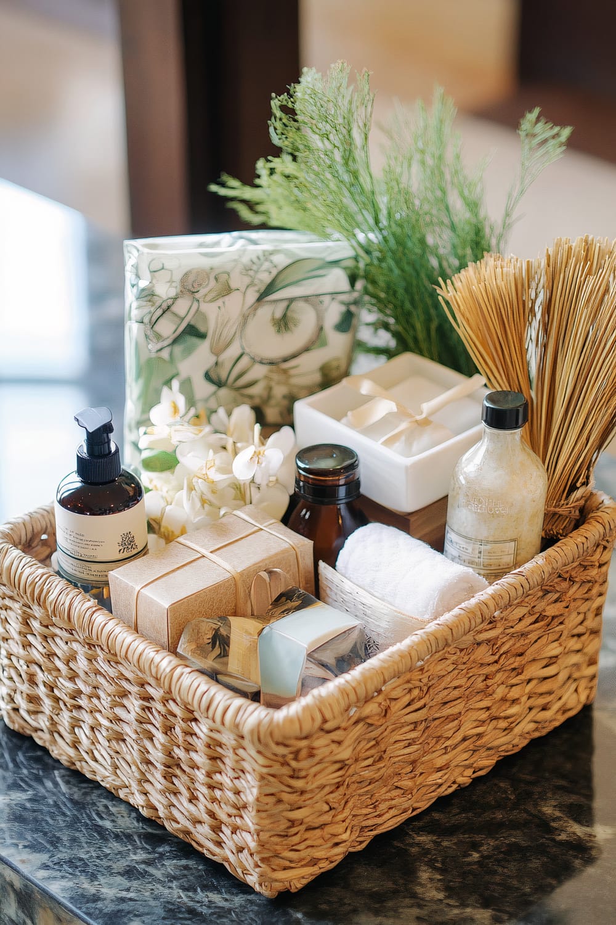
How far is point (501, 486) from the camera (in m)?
1.624
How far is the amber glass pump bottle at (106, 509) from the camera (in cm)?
160.6
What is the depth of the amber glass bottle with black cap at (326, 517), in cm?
167.8
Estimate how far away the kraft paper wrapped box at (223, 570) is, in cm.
158.4
